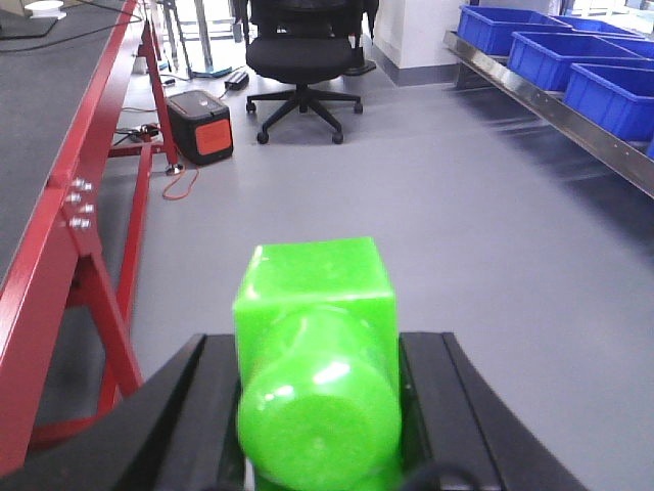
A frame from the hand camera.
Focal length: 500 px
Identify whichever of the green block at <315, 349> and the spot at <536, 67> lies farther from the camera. the spot at <536, 67>
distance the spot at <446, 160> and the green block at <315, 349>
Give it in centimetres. around 232 cm
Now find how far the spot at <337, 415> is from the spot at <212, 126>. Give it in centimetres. around 222 cm
